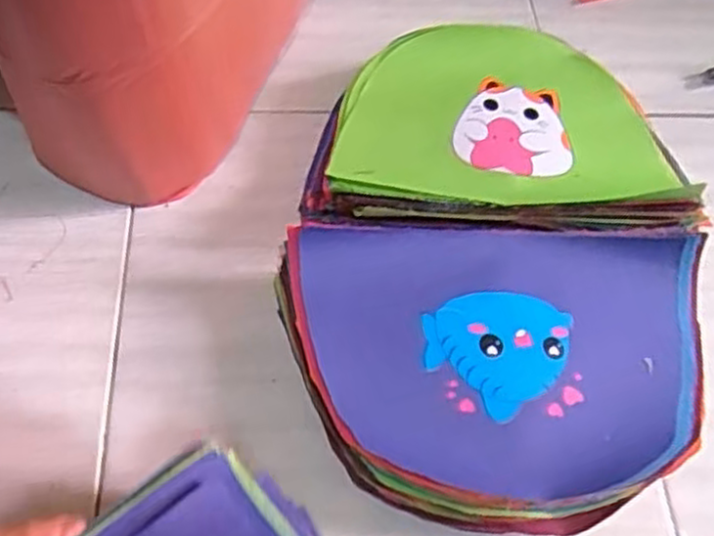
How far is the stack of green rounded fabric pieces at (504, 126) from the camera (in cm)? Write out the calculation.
Endpoints: (307, 185), (704, 205)
True size ~ 34.8 cm
Size in pixels = sqrt((704 - 307)**2 + (205 - 185)**2) = 398 px
Focal length ~ 740 px
Distance from the camera = focal length * true size / size in pixels = 740 * 34.8 / 398 = 64.7 cm
